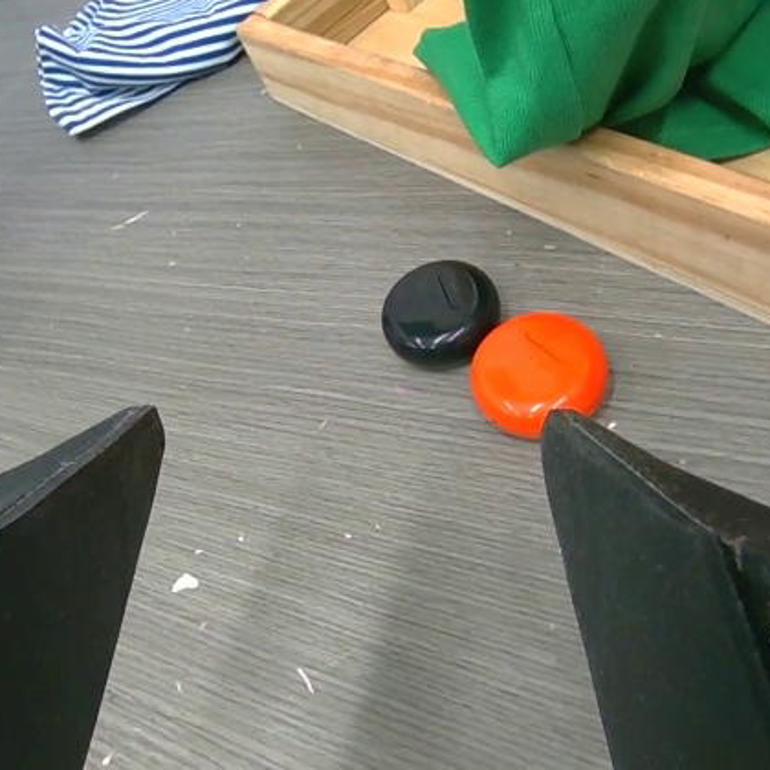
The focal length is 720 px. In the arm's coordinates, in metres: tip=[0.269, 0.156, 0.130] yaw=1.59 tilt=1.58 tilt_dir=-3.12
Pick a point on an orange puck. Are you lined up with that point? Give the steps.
Orange puck: pixel (541, 362)
Where the gripper would land if it went straight down: (473, 613)
Error right in the image ≈ 0.037 m
Error up in the image ≈ 0.075 m
Image right, in the arm's axes = (cos(yaw), sin(yaw)) = (cos(1.59), sin(1.59)) = (-0.019, 1.000)
Image up, in the arm's axes = (-sin(yaw), cos(yaw)) = (-1.000, -0.019)
Move = error right × image right + error up × image up = 0.037 × (-0.019, 1.000) + 0.075 × (-1.000, -0.019) = (-0.076, 0.036) m
New position = tip + move = (0.269, 0.156) + (-0.076, 0.036) = (0.193, 0.192) m
Distance to move = √((-0.076)² + 0.036²) = 0.084 m
Lined up (within 0.02 m)? 0.084 ≥ 0.02, so no
